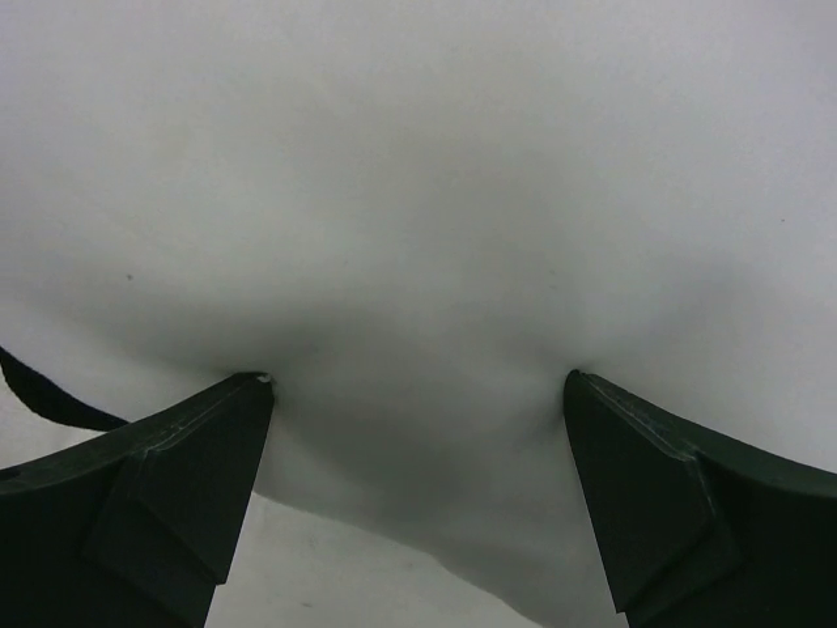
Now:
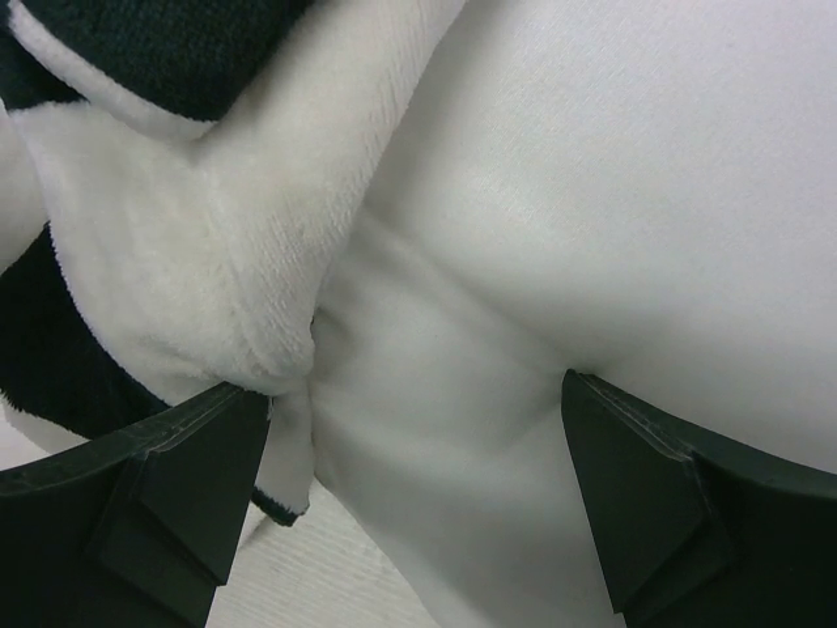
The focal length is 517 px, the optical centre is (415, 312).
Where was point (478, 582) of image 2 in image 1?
[462, 494]
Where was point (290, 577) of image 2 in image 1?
hidden
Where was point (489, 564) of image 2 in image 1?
[480, 472]
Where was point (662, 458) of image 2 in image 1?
on the gripper
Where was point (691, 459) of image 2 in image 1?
on the gripper
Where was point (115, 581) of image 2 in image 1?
on the gripper
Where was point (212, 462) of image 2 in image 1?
on the gripper
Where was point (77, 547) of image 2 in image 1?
on the gripper
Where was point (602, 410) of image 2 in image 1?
on the gripper
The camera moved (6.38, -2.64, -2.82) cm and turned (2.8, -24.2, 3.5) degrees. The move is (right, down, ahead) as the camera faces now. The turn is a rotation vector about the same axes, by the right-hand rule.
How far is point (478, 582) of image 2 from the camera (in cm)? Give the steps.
Same point in image 1: (462, 494)
Lens distortion: small
Without the rotation = (462, 494) rotated by (-2.8, 24.2, -3.5) degrees = (725, 542)
Disparity in x = 725 - 478 = 247 px
Pixels from centre = 725 - 415 = 310 px
Depth = (focal length · move right - pixels from centre · move ahead) / disparity = (517 · 6.38 - 310 · (-2.82)) / 247 = (3298.46 - (-874.2)) / 247 = 4172.66 / 247 = 16.9 cm
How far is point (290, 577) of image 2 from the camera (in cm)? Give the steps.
Same point in image 1: hidden, so can't triangulate
Depth ≈ 30.9 cm
